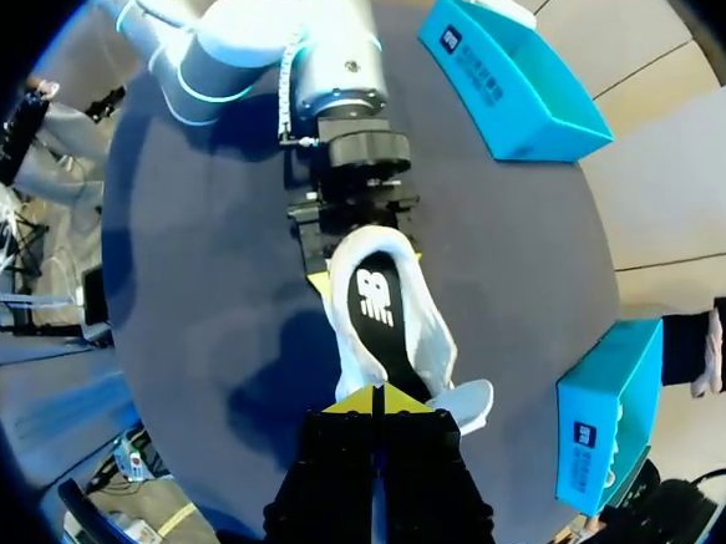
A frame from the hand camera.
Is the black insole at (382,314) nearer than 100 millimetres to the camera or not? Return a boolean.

false

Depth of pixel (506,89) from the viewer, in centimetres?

~28.6 centimetres

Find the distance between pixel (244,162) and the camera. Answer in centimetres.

~29.9 centimetres

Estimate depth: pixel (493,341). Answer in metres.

~0.329 metres

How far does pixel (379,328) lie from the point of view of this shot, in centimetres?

~26.2 centimetres

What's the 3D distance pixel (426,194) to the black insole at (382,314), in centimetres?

~17.9 centimetres

